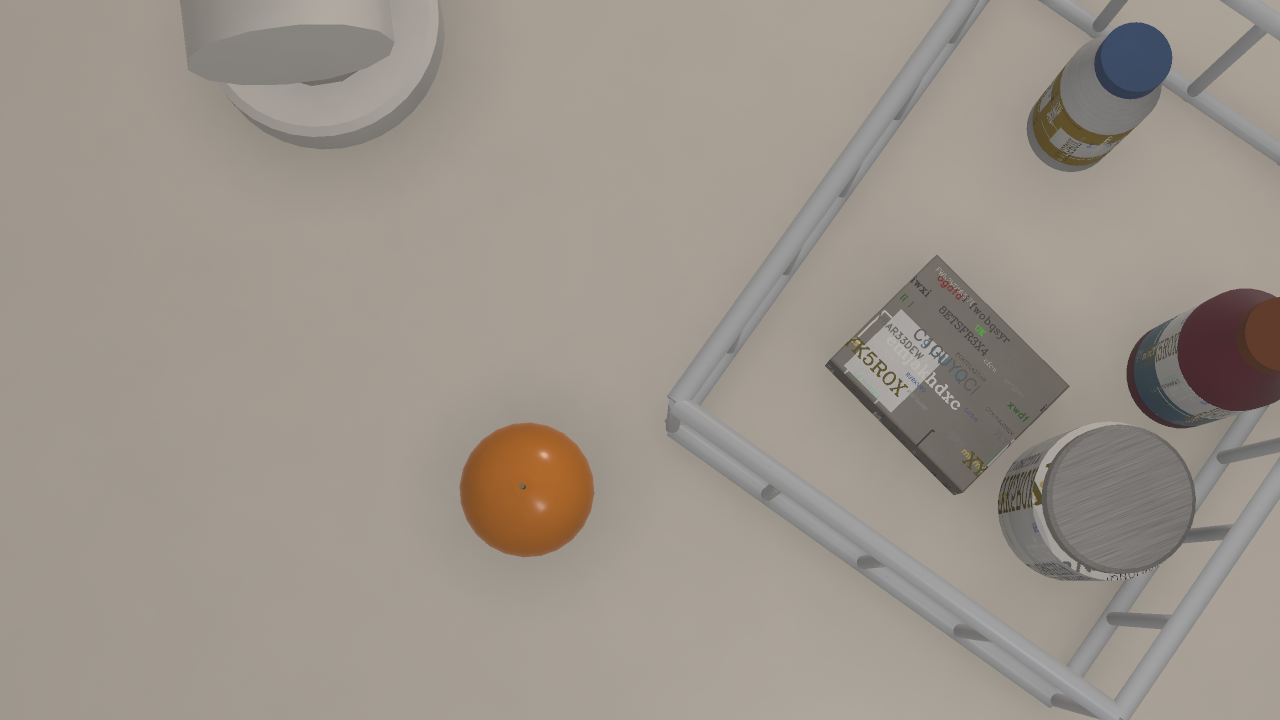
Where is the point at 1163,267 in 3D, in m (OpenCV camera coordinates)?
(0.253, -0.045, 0.972)

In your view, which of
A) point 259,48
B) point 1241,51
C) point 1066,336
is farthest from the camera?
point 1066,336

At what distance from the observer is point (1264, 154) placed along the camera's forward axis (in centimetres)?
97.2

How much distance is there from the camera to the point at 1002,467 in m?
0.961

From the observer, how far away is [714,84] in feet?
3.224

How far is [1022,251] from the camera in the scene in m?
0.973

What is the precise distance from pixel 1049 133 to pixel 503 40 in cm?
26.7

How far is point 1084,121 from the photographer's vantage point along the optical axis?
35.01 inches

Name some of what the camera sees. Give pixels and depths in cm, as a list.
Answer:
- bottle (1099, 97): 86.8 cm

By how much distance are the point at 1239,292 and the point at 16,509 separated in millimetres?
572

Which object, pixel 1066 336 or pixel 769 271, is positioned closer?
pixel 769 271

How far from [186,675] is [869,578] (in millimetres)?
326

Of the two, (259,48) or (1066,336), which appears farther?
(1066,336)

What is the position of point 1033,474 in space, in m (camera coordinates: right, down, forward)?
(0.171, 0.050, 0.875)

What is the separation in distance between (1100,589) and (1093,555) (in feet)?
0.381

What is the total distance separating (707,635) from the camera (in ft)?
3.126

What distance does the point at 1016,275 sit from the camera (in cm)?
97.2

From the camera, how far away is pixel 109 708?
950mm
